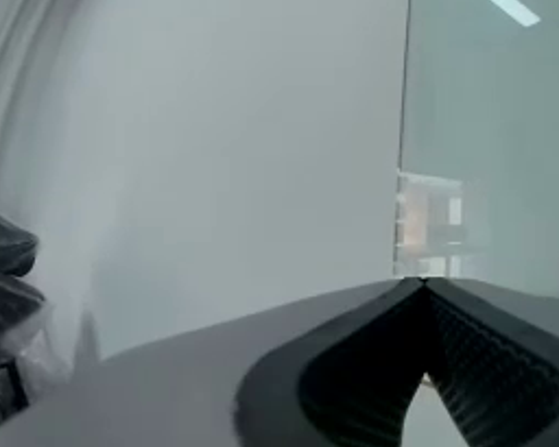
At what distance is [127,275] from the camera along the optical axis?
0.83 metres

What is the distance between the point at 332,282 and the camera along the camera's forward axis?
0.40 m

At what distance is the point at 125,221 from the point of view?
2.813 ft

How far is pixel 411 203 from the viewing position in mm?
278

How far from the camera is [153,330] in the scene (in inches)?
28.82
